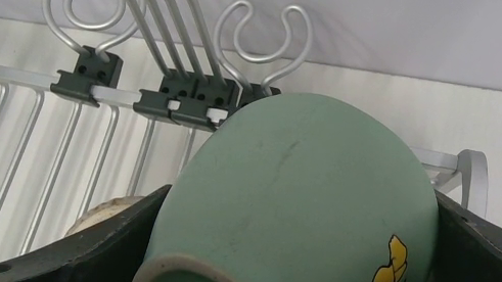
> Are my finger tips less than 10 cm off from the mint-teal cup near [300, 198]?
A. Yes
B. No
A
